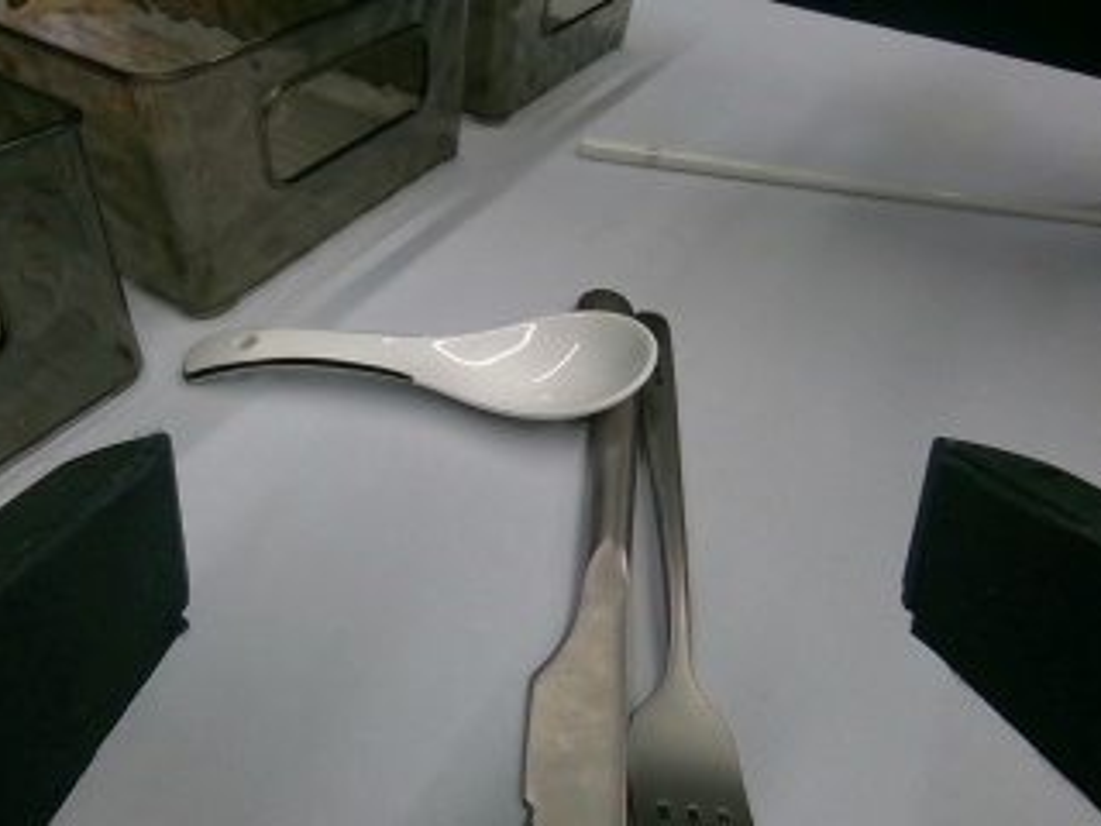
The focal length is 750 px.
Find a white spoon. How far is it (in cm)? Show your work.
Pixel: (469, 363)
Edge pixels: (184, 364), (655, 364)
Size in the image = 655 - 184 = 471 px
Physical size: about 13.5 cm
Depth = focal length * physical size / size in the image = 750 * 13.5 / 471 = 21.5 cm
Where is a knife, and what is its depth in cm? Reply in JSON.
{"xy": [593, 634], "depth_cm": 16.9}
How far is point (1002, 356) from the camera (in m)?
0.26
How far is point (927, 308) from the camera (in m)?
0.27
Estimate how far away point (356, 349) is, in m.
0.21
